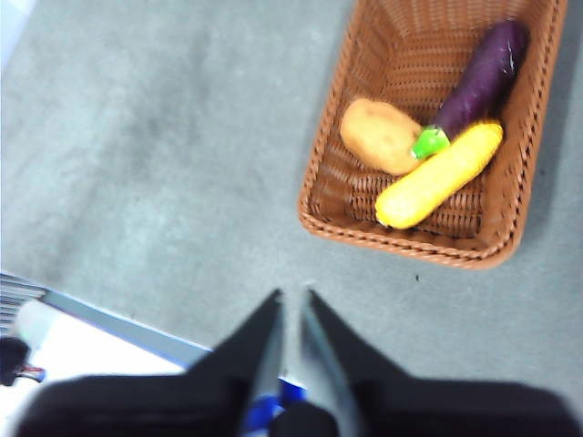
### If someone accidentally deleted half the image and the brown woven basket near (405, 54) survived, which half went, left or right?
left

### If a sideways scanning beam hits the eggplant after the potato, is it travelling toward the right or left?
right

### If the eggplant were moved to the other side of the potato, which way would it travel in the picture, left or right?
left

